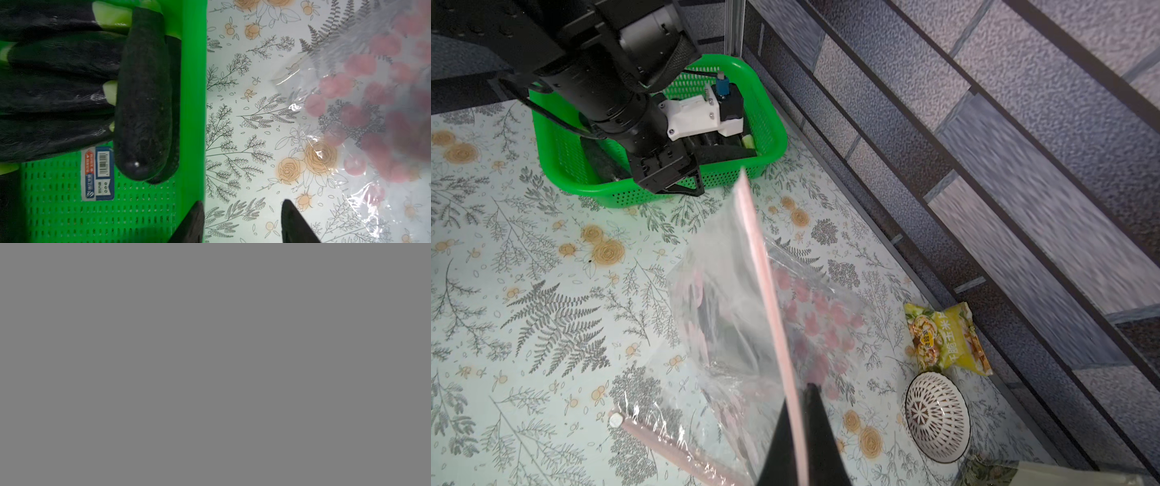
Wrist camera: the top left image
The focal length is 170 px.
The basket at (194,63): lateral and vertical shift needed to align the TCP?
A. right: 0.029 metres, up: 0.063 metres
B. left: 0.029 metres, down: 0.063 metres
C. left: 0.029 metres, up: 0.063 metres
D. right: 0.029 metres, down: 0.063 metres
C.
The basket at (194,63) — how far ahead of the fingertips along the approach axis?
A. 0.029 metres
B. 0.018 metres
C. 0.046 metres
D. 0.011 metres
C.
